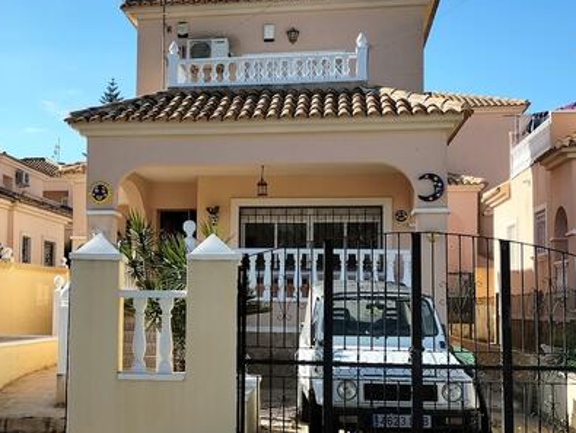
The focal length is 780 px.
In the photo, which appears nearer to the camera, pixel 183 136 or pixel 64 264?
pixel 183 136

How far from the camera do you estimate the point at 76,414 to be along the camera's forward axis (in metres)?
6.26

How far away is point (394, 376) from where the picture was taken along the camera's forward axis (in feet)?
23.3

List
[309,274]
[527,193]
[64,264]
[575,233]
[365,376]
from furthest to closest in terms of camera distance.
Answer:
[64,264] > [527,193] > [575,233] > [309,274] > [365,376]

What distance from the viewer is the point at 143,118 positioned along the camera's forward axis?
1291cm

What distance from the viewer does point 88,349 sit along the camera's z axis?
6.35 meters

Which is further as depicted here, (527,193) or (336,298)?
(527,193)

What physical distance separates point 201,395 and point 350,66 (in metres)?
10.2

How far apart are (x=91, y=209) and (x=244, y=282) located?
678 centimetres

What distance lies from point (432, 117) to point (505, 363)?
20.9 feet

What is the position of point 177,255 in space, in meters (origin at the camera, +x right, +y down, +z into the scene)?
(-1.23, 0.44, 8.54)

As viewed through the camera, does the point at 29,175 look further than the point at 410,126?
Yes

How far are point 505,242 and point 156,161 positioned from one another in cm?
723

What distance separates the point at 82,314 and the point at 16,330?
13.3m

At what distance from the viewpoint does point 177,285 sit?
8352 mm

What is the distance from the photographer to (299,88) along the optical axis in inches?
591

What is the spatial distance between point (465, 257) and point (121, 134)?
946cm

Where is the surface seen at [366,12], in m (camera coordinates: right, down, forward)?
(1.63, -4.37, 17.22)

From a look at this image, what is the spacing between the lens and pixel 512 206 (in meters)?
19.9

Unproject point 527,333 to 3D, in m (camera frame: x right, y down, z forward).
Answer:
(3.60, 1.79, 12.54)

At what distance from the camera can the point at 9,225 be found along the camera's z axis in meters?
25.3

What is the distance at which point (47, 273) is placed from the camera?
20.9 m

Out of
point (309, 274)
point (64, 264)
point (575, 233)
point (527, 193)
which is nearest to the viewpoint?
point (309, 274)
